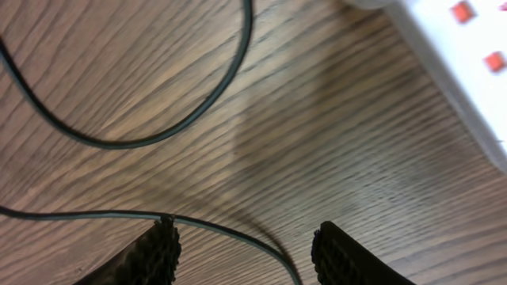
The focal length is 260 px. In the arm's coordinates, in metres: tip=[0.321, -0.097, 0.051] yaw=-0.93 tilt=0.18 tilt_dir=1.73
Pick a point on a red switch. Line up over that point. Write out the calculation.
Red switch: at (465, 16)
Where the gripper would land: (267, 166)
Error right in the picture ≈ 0.070 m
Error up in the picture ≈ 0.076 m
Picture right, in the arm's axes = (cos(yaw), sin(yaw)) = (cos(-0.93), sin(-0.93)) = (0.598, -0.802)
Picture up, in the arm's axes = (-sin(yaw), cos(yaw)) = (0.802, 0.598)
Move = error right × picture right + error up × picture up = 0.070 × (0.598, -0.802) + 0.076 × (0.802, 0.598) = (0.103, -0.011) m
Target = tip + move = (0.321, -0.097) + (0.103, -0.011) = (0.424, -0.108) m
Distance to move = √(0.103² + (-0.011)²) = 0.104 m
Lined up before moving (within 0.02 m)? 0.104 ≥ 0.02, so no
